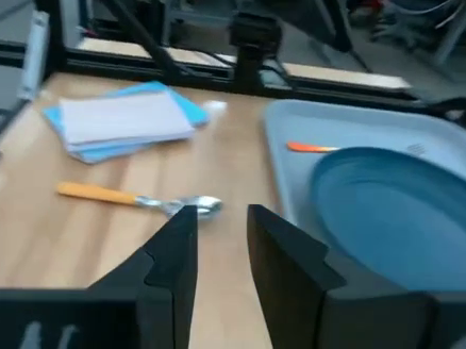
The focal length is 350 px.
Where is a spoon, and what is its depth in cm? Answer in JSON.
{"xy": [138, 199], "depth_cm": 38.8}
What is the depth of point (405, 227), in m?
0.405
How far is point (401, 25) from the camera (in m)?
3.592
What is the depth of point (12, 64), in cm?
62.7
